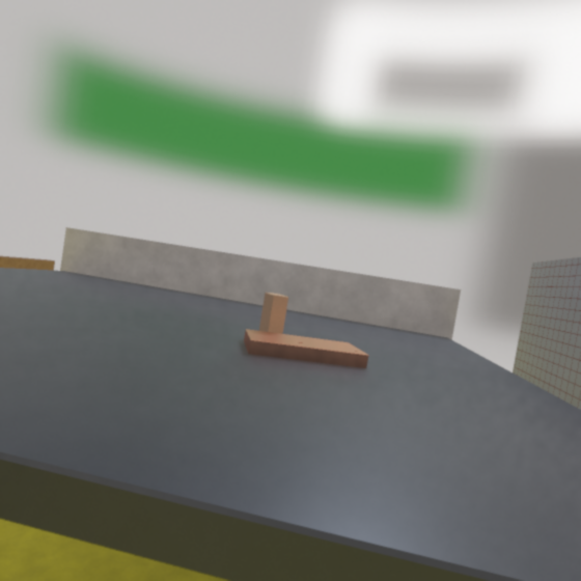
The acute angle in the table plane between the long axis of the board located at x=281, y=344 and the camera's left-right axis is 11 deg.
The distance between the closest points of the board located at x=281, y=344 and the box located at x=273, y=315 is 0.7 centimetres.
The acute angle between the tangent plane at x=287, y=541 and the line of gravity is 0 deg.
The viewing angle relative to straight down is 88 deg.
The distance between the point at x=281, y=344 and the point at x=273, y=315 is 9.0 centimetres.
